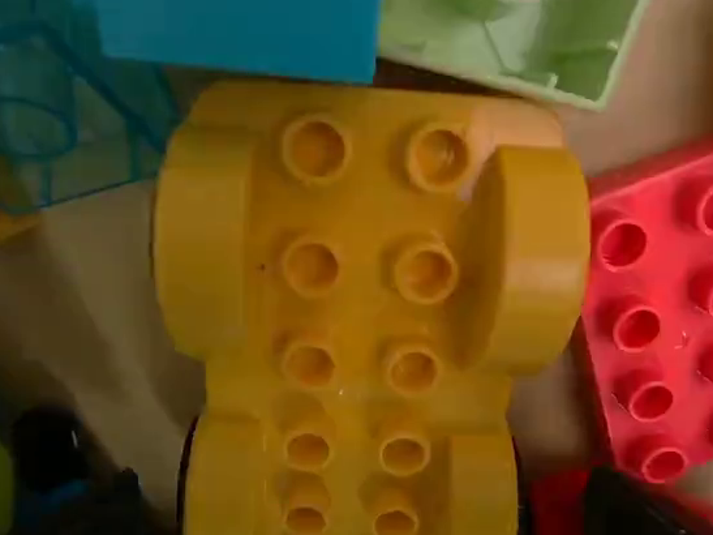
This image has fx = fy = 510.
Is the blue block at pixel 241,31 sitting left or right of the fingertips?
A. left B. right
A.
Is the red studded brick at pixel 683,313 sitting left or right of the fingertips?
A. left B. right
B.
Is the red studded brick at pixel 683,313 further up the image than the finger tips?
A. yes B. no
A.
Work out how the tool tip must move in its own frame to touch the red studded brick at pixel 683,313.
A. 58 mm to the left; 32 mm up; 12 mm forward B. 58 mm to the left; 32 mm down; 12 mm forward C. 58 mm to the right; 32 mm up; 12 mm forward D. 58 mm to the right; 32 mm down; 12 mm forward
C.
